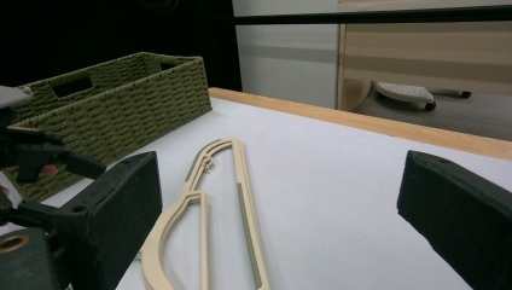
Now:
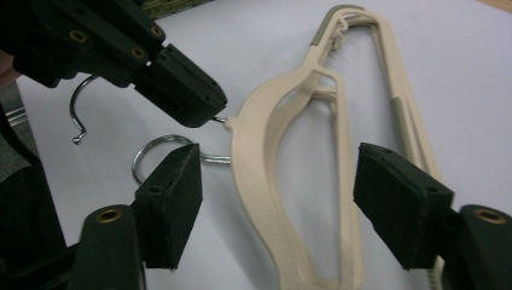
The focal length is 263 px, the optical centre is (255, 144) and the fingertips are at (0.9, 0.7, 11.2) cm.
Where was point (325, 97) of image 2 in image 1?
[196, 201]
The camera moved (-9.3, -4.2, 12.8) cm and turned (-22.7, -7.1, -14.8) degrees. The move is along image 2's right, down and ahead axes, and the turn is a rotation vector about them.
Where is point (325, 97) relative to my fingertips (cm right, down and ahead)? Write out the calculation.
Same point in image 1: (196, 201)
Lens distortion: small
With the camera's turn undone = (196, 201) rotated by (22.7, 7.1, 14.8) degrees = (231, 84)
Parallax in x = 231 - 325 = -94 px
Pixels from centre = 231 - 255 = -24 px
Depth = (focal length * move right - pixels from centre * move ahead) / parallax = (263 * (-9.3) - (-24) * 12.8) / (-94) = (-2445.9 - (-307.2)) / (-94) = -2138.7 / (-94) = 22.8 cm
Right of the camera = (x - centre x) * depth / focal length = (325 - 255) * 22.8 / 263 = 6.1 cm
Down from the camera = (y - centre y) * depth / focal length = (97 - 144) * 22.8 / 263 = -4.1 cm
Offset = (right, down, depth) - fingertips = (6.1, -4.1, 22.8) - (0.9, 0.7, 11.2) = (5.2, -4.8, 11.6) cm
Would the fingertips close on that exact spot? no
